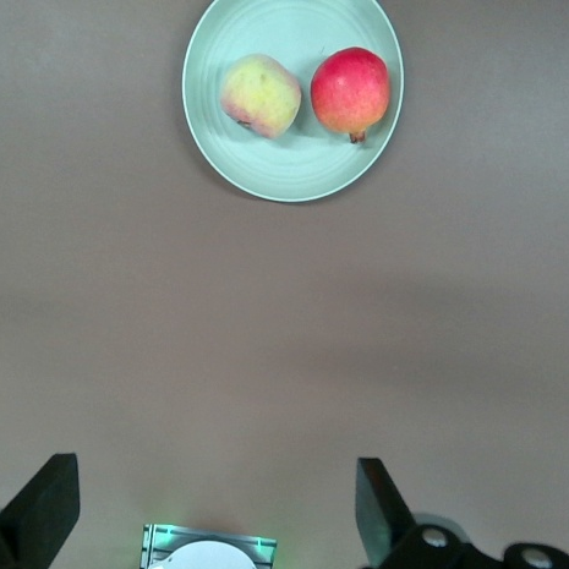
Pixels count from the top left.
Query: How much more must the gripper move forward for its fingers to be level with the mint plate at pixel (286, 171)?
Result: 38.2 cm
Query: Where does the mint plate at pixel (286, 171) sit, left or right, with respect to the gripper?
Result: Right
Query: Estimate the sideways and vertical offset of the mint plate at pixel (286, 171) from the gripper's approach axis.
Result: Right: 5.2 cm, up: 15.4 cm
